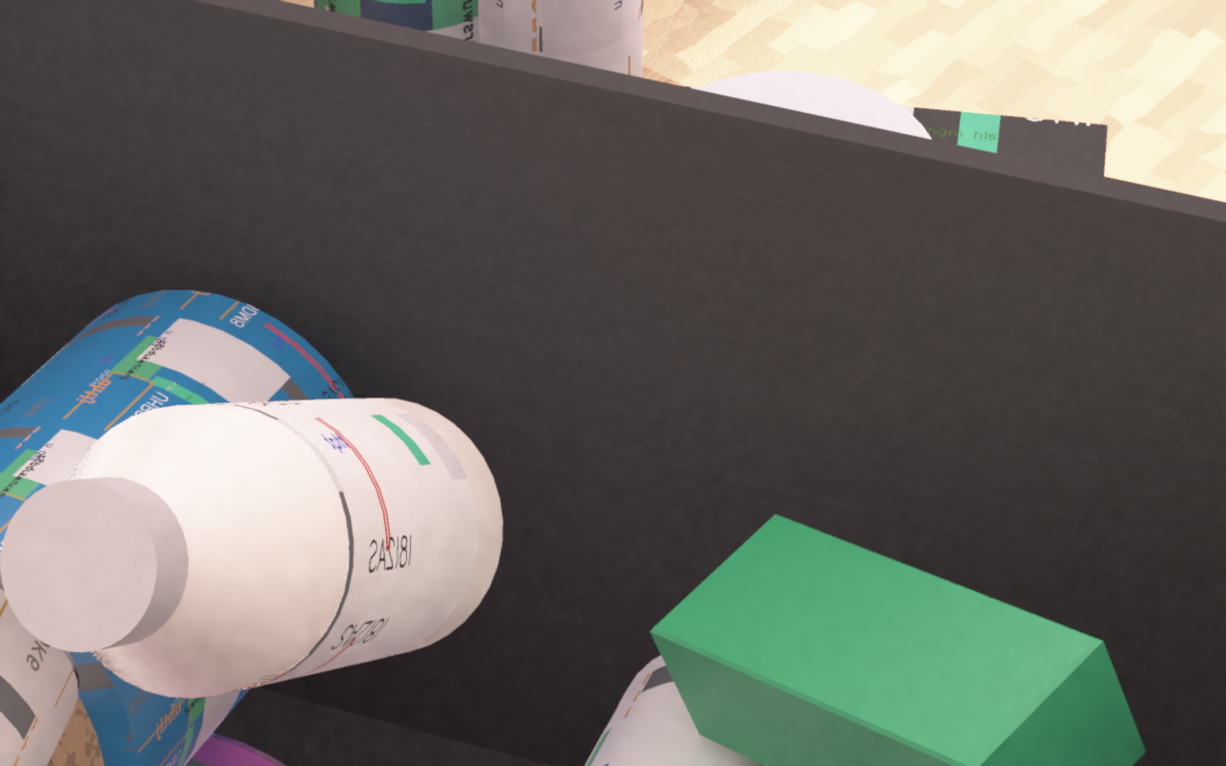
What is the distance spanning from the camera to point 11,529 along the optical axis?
0.613m

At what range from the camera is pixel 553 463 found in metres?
0.820

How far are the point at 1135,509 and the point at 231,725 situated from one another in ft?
0.843

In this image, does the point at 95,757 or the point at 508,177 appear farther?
the point at 508,177

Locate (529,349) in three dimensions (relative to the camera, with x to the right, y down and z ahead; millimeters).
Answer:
(-19, -8, 799)

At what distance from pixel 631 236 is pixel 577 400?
0.053 meters

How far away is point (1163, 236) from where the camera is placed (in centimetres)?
71.8

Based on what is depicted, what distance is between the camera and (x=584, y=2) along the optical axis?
99.2 cm

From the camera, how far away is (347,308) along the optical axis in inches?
31.91

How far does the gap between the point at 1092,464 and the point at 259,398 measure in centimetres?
18.2

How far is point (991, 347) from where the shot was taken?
2.467 feet

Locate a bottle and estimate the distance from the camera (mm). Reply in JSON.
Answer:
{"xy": [257, 542], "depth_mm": 631}

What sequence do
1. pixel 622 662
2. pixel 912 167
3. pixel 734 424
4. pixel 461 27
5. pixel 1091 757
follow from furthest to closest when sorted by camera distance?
1. pixel 461 27
2. pixel 622 662
3. pixel 734 424
4. pixel 912 167
5. pixel 1091 757

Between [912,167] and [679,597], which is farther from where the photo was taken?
[679,597]

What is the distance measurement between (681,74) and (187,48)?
53.90 inches

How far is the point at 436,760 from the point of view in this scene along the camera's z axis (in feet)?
2.923

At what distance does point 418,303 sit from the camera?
80.2cm

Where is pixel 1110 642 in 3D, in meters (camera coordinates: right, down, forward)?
(0.113, 0.059, 0.796)
